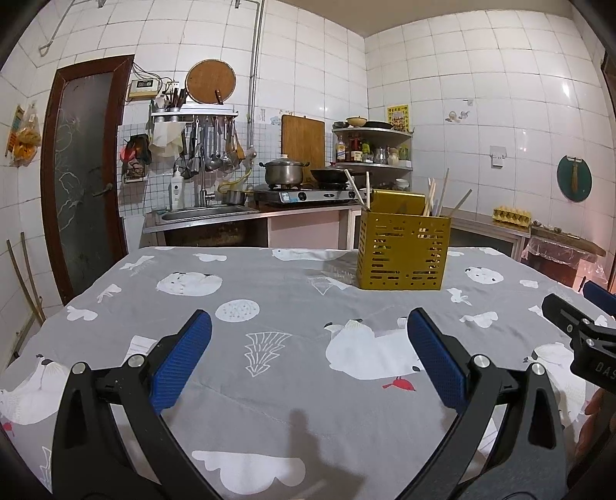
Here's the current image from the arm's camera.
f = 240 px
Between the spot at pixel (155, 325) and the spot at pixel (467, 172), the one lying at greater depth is the spot at pixel (467, 172).
